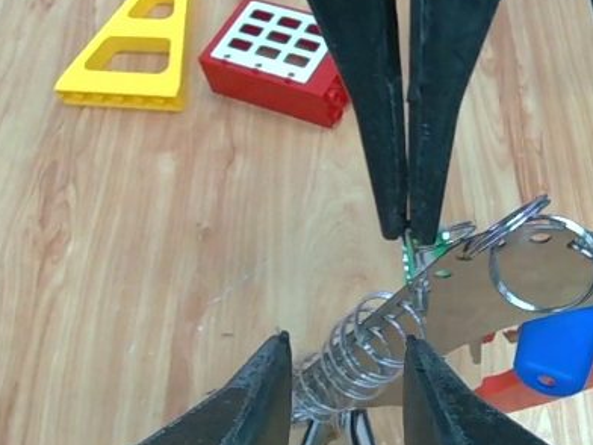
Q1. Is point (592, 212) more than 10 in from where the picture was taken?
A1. yes

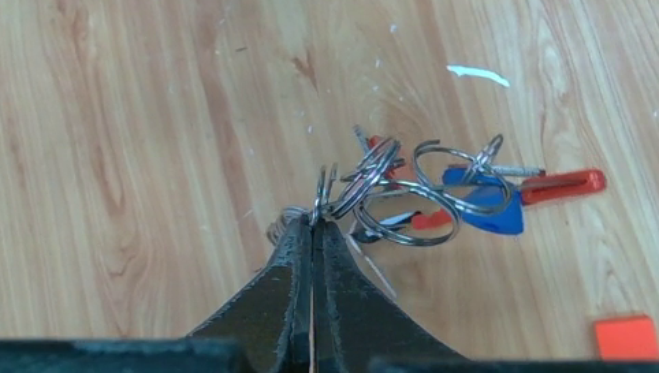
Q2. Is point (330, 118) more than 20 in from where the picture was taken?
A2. no

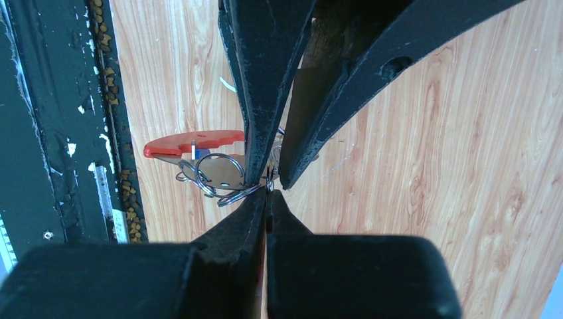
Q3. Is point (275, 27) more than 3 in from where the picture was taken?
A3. no

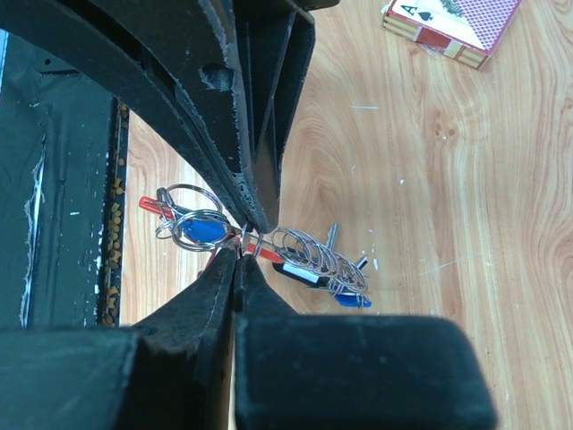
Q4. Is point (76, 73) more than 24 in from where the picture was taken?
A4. no

